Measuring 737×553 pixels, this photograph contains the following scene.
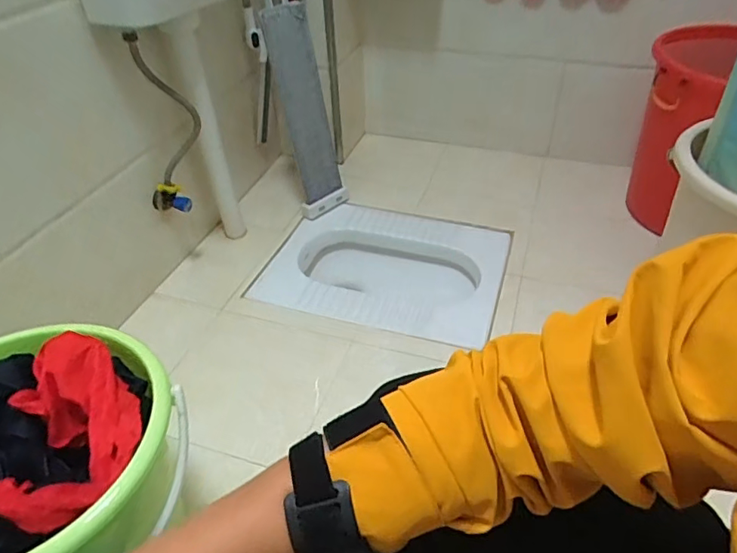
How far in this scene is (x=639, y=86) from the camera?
49.03 inches

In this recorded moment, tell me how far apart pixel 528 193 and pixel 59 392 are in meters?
1.137

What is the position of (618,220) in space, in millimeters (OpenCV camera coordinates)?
(637, -141, 1326)

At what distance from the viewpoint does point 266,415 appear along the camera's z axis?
3.043 feet

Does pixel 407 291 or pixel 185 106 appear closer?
pixel 185 106

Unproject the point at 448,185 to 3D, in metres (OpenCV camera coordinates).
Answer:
(0.206, -0.232, 1.342)

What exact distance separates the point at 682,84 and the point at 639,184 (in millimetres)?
228

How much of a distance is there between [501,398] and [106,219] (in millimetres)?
954

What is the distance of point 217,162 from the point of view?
3.924 ft

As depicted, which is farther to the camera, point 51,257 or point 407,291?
point 407,291

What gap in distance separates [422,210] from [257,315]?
1.626 ft

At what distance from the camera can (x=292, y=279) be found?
1183 mm

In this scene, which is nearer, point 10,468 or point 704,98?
point 10,468

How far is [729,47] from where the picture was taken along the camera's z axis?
1.006m

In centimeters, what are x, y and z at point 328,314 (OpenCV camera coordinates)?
(-8.5, 8.0, 111.8)

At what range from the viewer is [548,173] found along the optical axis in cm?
140.7

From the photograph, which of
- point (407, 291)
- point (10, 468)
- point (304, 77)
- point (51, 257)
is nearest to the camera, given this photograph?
point (10, 468)

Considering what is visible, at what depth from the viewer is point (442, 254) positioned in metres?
1.287

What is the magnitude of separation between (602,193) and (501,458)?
4.089ft

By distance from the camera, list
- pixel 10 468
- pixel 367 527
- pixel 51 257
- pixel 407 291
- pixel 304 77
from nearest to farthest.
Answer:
1. pixel 367 527
2. pixel 10 468
3. pixel 51 257
4. pixel 304 77
5. pixel 407 291

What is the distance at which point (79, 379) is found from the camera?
59.0 cm

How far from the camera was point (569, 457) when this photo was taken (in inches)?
10.37

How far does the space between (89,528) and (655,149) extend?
45.49 inches
